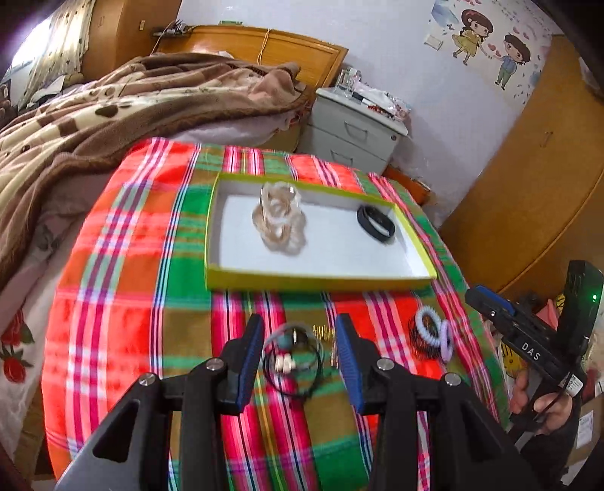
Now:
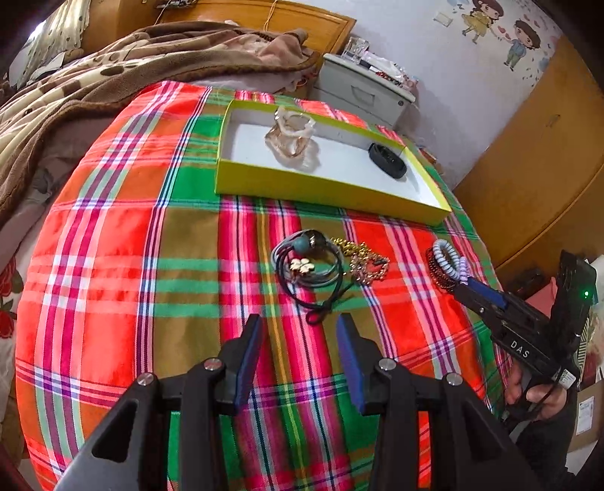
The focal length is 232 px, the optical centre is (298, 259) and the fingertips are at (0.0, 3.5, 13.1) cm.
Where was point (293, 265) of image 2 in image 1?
[277, 365]
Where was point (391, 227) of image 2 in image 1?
[374, 303]
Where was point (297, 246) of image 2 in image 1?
[281, 345]
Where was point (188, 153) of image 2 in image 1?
[179, 238]
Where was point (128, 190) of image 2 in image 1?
[126, 284]
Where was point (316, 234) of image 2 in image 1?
[298, 332]
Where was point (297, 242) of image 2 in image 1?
[281, 341]
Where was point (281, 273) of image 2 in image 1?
[267, 369]
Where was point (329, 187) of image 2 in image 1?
[312, 281]
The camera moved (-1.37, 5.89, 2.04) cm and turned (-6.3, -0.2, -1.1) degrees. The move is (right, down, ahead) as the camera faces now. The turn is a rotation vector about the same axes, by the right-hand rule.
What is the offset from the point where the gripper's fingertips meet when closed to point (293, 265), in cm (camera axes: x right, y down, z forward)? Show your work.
Same point in image 1: (277, 365)
Lens distortion: too large to triangulate
Depth ~ 15.5 cm
Right of the camera = (x - centre x) * depth / focal length = (293 - 298) * 15.5 / 232 = -0.3 cm
Down from the camera = (y - centre y) * depth / focal length = (265 - 259) * 15.5 / 232 = 0.4 cm
From the fingertips = (right, down, depth) - fingertips = (-0.3, 0.4, 15.5) - (0.0, 3.5, 13.1) = (-0.3, -3.1, 2.4) cm
Between the fingers? no
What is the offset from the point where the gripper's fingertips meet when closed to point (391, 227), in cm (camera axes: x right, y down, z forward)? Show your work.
Same point in image 1: (374, 303)
Lens distortion: too large to triangulate
Depth ~ 23.4 cm
Right of the camera ~ 9.9 cm
Down from the camera ~ -3.5 cm
From the fingertips = (right, down, depth) - fingertips = (9.9, -3.5, 23.4) - (0.0, 3.5, 13.1) = (9.9, -7.0, 10.3) cm
Between the fingers? no
